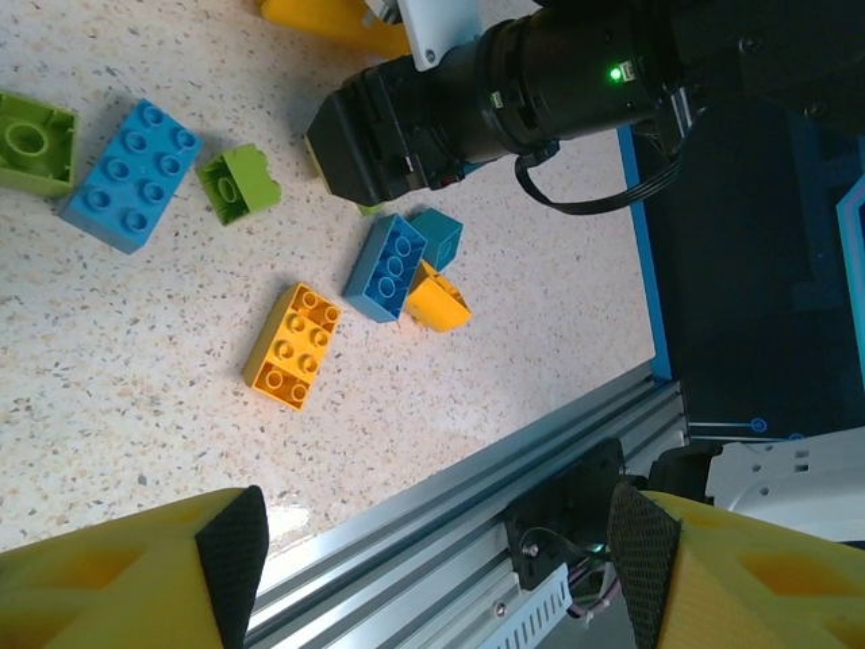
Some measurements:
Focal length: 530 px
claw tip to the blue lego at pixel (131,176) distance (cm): 21.7
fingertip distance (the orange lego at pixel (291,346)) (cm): 19.8
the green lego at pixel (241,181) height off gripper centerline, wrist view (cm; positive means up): 1.8
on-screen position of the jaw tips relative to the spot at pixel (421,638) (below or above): above
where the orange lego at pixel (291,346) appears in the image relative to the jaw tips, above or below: above
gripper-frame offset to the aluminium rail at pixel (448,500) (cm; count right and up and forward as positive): [0.6, -21.6, 21.5]
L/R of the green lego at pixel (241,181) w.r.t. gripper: left
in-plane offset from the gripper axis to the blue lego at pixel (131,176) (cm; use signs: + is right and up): [-13.8, 2.6]
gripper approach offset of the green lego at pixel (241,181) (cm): 19.0
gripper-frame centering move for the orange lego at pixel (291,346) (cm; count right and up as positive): [-7.8, -6.3]
